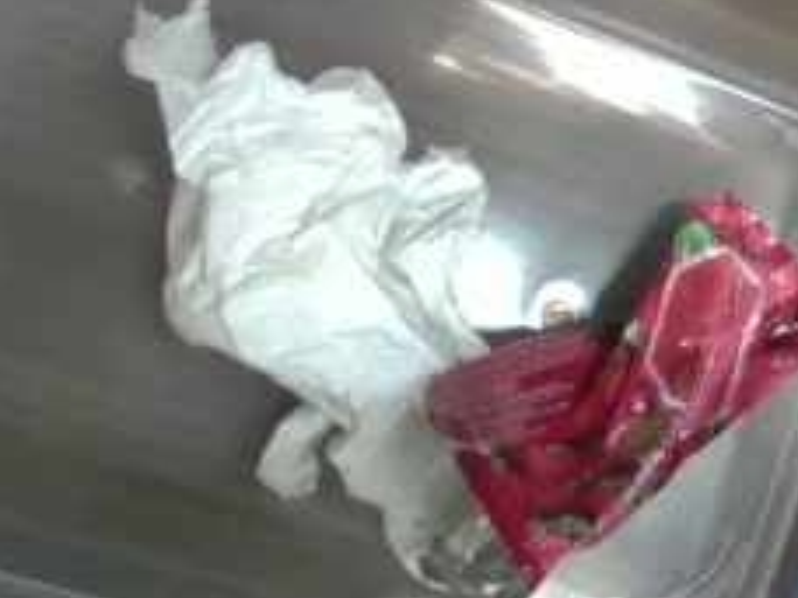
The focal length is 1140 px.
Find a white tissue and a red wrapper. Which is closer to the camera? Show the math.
White tissue: pixel (316, 232), depth ≈ 26.1 cm
Red wrapper: pixel (582, 410), depth ≈ 28.8 cm
Comparison: 26.1 < 28.8
Closer: white tissue
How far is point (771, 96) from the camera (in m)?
0.328
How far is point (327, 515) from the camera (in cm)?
31.0
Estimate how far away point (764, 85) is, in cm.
32.7
